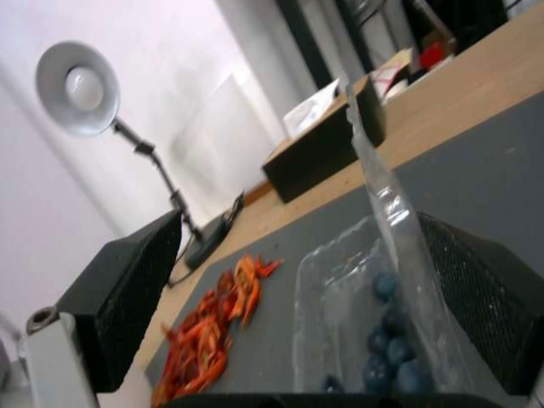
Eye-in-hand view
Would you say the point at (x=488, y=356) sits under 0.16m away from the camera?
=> yes
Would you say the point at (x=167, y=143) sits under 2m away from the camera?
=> yes
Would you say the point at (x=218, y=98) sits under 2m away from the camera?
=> yes
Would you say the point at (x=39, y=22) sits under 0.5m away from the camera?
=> no
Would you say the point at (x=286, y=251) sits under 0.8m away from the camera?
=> yes
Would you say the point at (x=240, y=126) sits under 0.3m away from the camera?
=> no
